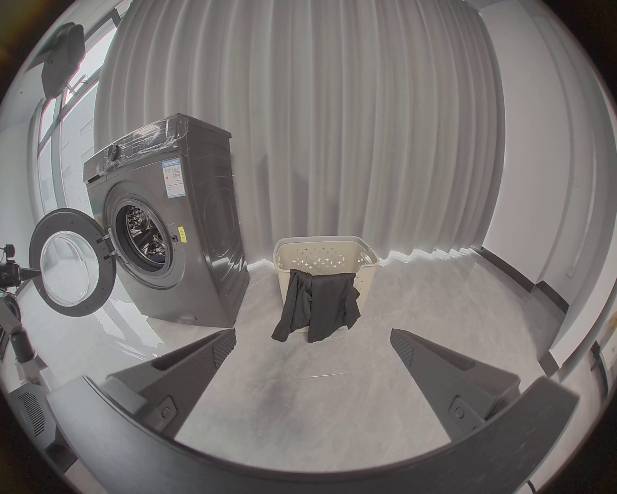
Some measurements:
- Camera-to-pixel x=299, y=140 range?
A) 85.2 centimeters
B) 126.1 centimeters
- A
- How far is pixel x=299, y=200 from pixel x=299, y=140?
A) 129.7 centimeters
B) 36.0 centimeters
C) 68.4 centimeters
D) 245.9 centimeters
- B
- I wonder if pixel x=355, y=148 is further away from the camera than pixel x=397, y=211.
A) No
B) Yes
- A
